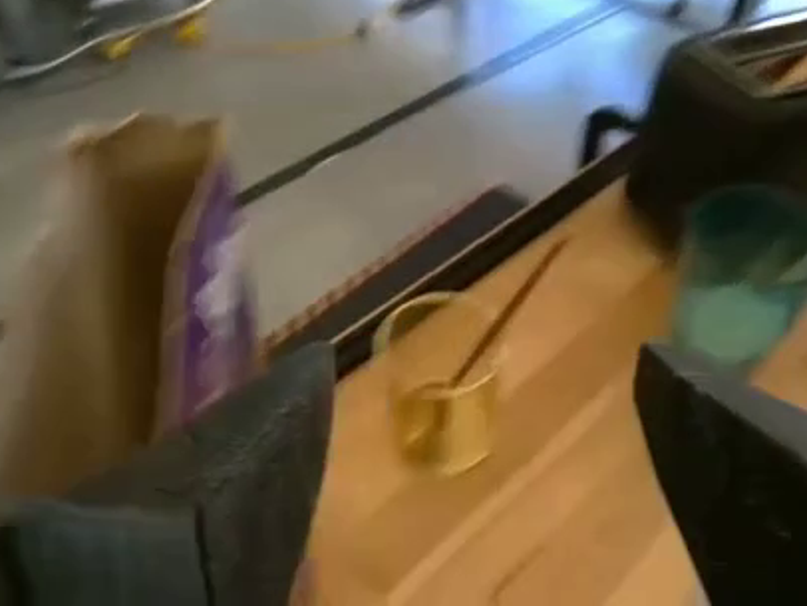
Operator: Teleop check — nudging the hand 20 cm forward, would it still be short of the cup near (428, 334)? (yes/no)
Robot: yes
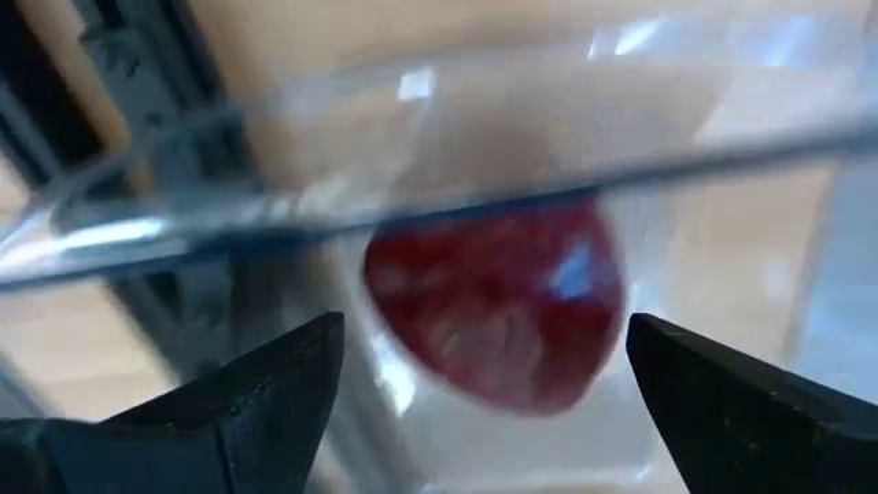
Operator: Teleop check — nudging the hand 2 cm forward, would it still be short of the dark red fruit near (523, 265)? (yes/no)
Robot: yes
